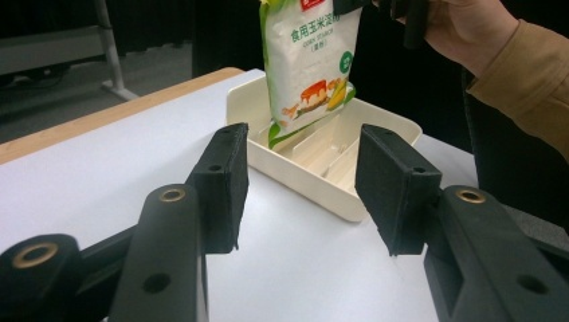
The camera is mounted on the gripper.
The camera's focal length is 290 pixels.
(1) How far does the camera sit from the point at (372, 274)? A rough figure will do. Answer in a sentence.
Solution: The point at (372, 274) has a depth from the camera of 30 cm.
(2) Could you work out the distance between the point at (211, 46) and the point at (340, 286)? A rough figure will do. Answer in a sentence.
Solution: Measured in 3D, the distance from the point at (211, 46) to the point at (340, 286) is 145 cm.
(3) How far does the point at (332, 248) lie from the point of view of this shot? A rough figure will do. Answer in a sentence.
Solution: The estimated depth of the point at (332, 248) from the camera is 32 cm.
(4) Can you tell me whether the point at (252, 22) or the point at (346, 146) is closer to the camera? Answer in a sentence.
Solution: Comparing how far the point at (252, 22) and the point at (346, 146) are from the camera, the nearer is the point at (346, 146).
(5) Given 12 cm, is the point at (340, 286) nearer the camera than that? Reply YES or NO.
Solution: NO
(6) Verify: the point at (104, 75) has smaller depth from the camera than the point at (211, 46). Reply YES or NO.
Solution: NO
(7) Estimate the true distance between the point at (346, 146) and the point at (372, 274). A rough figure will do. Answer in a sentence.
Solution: The estimated distance from the point at (372, 274) to the point at (346, 146) is 21 cm.
